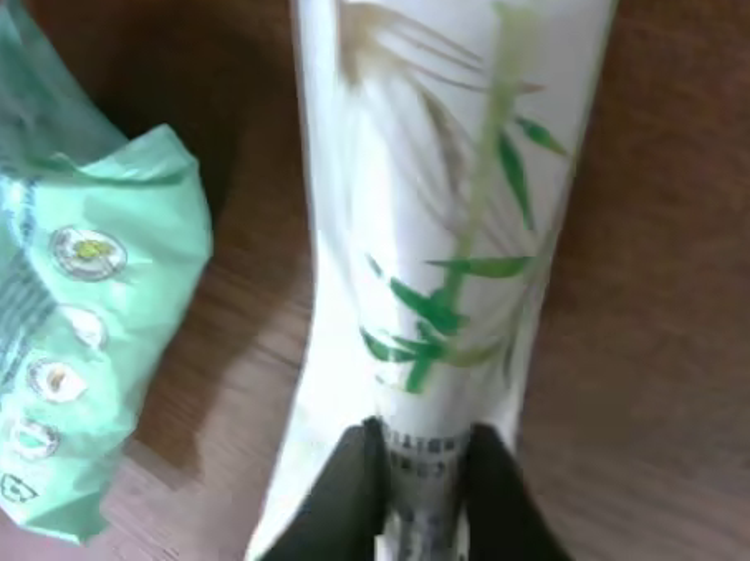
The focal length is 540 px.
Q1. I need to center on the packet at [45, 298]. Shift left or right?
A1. left

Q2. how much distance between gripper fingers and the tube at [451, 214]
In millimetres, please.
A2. 46 millimetres

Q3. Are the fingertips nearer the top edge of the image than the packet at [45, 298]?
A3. no

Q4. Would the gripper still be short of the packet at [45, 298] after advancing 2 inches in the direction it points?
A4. no

